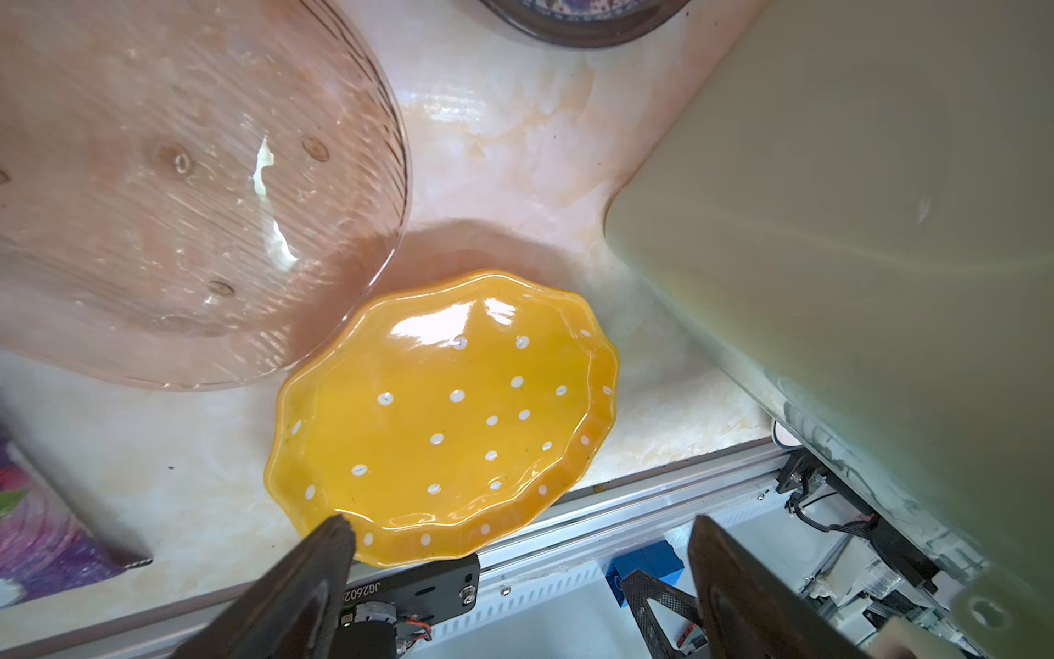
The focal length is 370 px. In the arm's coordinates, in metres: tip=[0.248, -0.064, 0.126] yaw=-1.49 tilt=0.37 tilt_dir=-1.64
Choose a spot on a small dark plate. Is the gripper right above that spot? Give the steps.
Small dark plate: at (576, 23)
Where the gripper would land: (435, 324)
Error right in the picture ≈ 0.067 m
Error up in the picture ≈ 0.114 m
Picture right, in the arm's axes = (cos(yaw), sin(yaw)) = (cos(-1.49), sin(-1.49)) = (0.081, -0.997)
Picture up, in the arm's axes = (-sin(yaw), cos(yaw)) = (0.997, 0.081)
Move = error right × picture right + error up × picture up = 0.067 × (0.081, -0.997) + 0.114 × (0.997, 0.081) = (0.119, -0.058) m
New position = tip + move = (0.248, -0.064) + (0.119, -0.058) = (0.367, -0.122) m
Distance to move = √(0.119² + (-0.058)²) = 0.132 m
Lined up (within 0.02 m)? 0.132 ≥ 0.02, so no
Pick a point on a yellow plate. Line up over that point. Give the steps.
Yellow plate: at (448, 417)
Where the gripper would land: (435, 324)
Error right in the picture ≈ 0.002 m
Error up in the picture ≈ -0.061 m
Picture right, in the arm's axes = (cos(yaw), sin(yaw)) = (cos(-1.49), sin(-1.49)) = (0.081, -0.997)
Picture up, in the arm's axes = (-sin(yaw), cos(yaw)) = (0.997, 0.081)
Move = error right × picture right + error up × picture up = 0.002 × (0.081, -0.997) + (-0.061) × (0.997, 0.081) = (-0.061, -0.007) m
New position = tip + move = (0.248, -0.064) + (-0.061, -0.007) = (0.187, -0.071) m
Distance to move = √((-0.061)² + (-0.007)²) = 0.061 m
Lined up already (within 0.02 m)? 0.061 ≥ 0.02, so no
